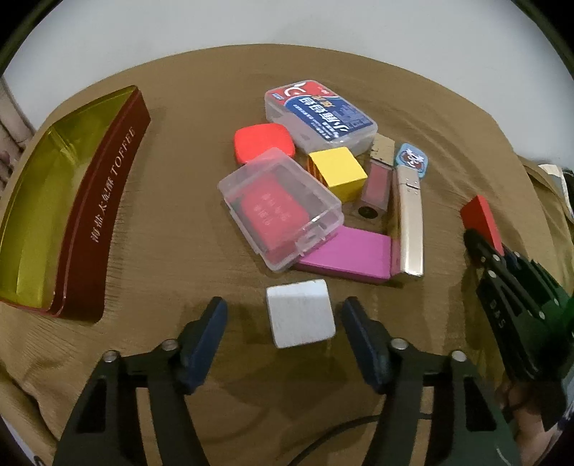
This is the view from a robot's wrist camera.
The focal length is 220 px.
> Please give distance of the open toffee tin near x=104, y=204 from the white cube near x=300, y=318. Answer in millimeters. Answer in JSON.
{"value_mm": 156}
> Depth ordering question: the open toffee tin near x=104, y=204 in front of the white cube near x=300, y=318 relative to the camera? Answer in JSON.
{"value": false}
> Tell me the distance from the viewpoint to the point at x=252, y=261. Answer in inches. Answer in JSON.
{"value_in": 5.1}
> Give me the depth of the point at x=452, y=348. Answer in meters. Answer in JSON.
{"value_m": 0.113}
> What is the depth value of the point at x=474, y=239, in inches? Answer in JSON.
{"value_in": 5.3}
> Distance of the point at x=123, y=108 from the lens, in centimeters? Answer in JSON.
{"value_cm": 12.7}
